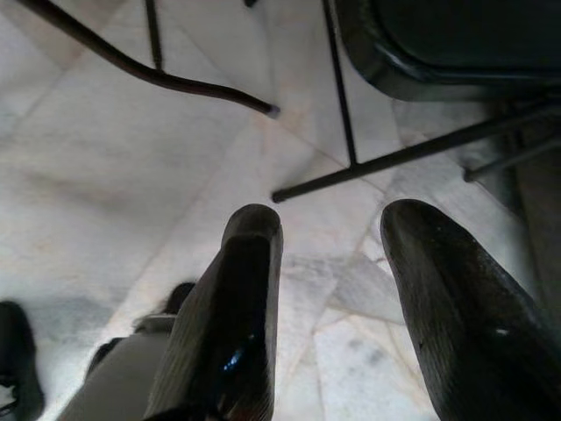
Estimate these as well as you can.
Q1. Taking point (401, 18) as the reference, how far behind it is point (165, 84) in depth?
A1. ~227 mm

Q2. Distance, point (40, 220) to point (401, 18)?
A2. ~615 mm

Q3. Which is at less depth: point (345, 338) or point (368, 44)?
A3. point (368, 44)

